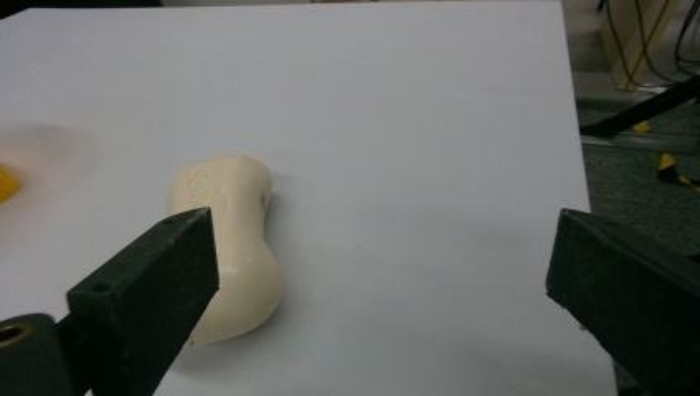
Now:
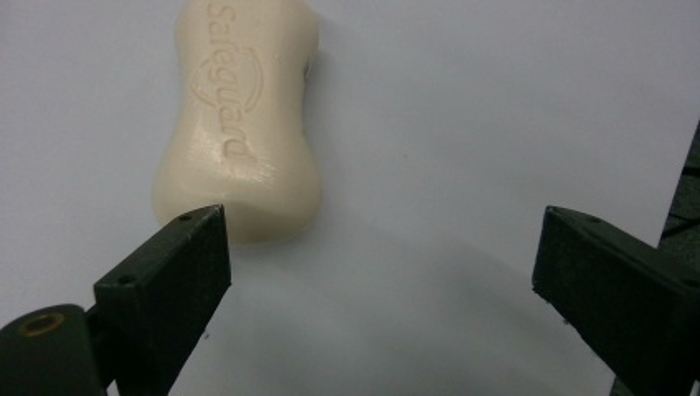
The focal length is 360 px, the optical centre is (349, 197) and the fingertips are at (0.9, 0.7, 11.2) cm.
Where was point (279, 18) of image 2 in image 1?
[238, 168]
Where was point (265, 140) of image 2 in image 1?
[229, 241]
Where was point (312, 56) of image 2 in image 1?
[268, 192]
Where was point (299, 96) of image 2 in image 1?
[259, 216]
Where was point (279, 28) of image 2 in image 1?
[238, 173]
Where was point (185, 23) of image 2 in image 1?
[171, 187]
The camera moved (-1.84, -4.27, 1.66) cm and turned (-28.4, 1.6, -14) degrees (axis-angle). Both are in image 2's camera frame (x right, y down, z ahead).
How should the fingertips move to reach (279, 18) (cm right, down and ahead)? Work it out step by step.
Match in image 1: (238, 168)
Lens distortion: small
Corrected for the turn = (238, 168) rotated by (28.4, -1.6, 14) degrees = (240, -73)
Shift in y = -73 - 18 = -91 px
Pixels from centre = -73 - 197 = -270 px
Depth = (focal length * move down - pixels from centre * move ahead) / shift = (360 * (-4.27) - (-270) * 1.66) / (-91) = (-1537.2 - (-448.2)) / (-91) = -1089 / (-91) = 12.0 cm
Right of the camera = (x - centre x) * depth / focal length = (279 - 349) * 12.0 / 360 = -2.3 cm
Down from the camera = (y - centre y) * depth / focal length = (18 - 197) * 12.0 / 360 = -6.0 cm
From the fingertips = (right, down, depth) - fingertips = (-2.3, -6.0, 12.0) - (0.9, 0.7, 11.2) = (-3.2, -6.7, 0.8) cm
Between the fingers? no
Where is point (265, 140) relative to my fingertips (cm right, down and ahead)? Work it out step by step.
Match in image 1: (229, 241)
Lens distortion: small
Corrected for the turn = (229, 241) rotated by (28.4, -1.6, 14) degrees = (222, 21)
Shift in y = 21 - 140 = -119 px
Pixels from centre = 21 - 197 = -176 px
Depth = (focal length * move down - pixels from centre * move ahead) / shift = (360 * (-4.27) - (-176) * 1.66) / (-119) = (-1537.2 - (-292.16)) / (-119) = -1245.04 / (-119) = 10.5 cm
Right of the camera = (x - centre x) * depth / focal length = (265 - 349) * 10.5 / 360 = -2.5 cm
Down from the camera = (y - centre y) * depth / focal length = (140 - 197) * 10.5 / 360 = -1.7 cm
From the fingertips = (right, down, depth) - fingertips = (-2.5, -1.7, 10.5) - (0.9, 0.7, 11.2) = (-3.4, -2.4, -0.7) cm
Between the fingers? no
